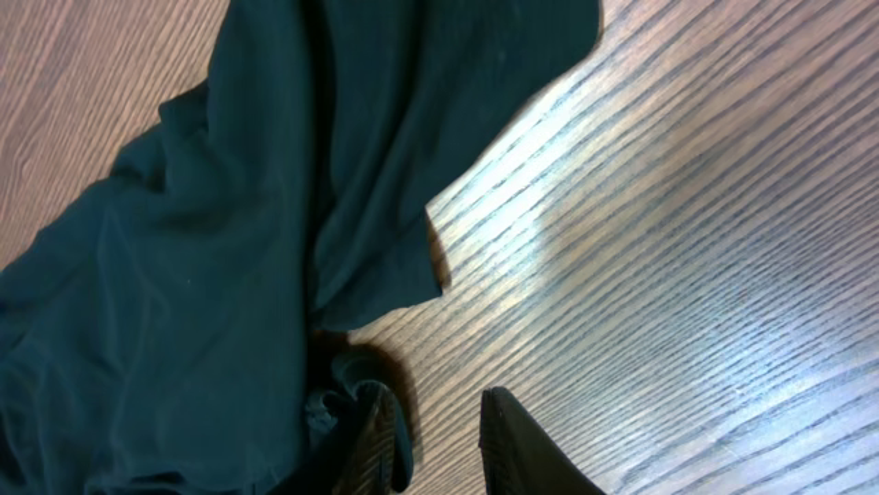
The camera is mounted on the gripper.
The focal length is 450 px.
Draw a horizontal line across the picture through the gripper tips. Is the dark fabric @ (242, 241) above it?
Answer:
Yes.
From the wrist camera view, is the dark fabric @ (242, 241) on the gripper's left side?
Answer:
Yes.
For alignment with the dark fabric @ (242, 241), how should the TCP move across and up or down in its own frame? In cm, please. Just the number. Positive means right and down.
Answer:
-10.1, 2.2
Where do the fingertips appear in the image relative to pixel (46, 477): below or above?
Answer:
Above.
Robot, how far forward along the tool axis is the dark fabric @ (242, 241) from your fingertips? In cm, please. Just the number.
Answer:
13.7
